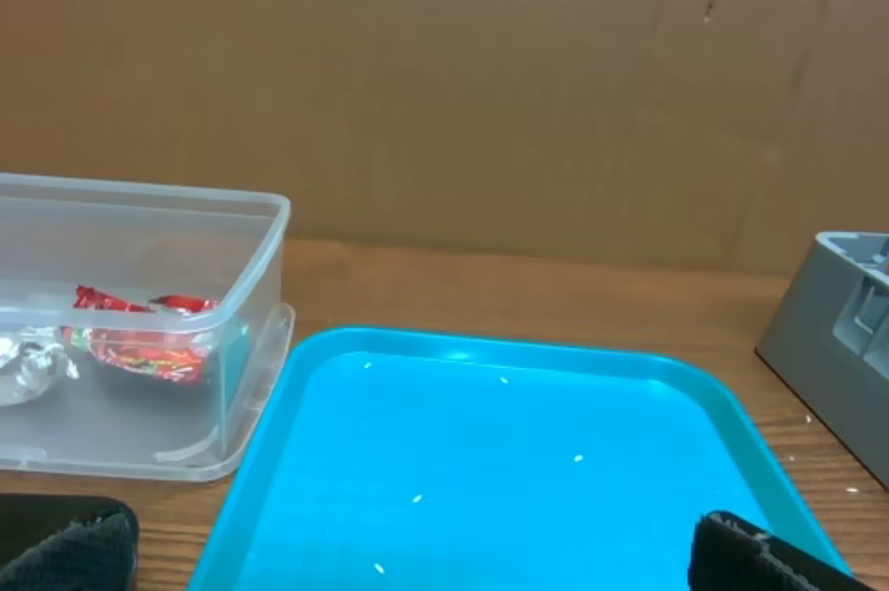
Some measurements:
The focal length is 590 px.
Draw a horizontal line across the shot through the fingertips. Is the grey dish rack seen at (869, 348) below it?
No.
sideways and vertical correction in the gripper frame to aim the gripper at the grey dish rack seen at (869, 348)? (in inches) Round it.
Right: 12 inches and down: 4 inches.
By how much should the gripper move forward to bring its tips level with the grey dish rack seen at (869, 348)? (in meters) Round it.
Approx. 0.27 meters.
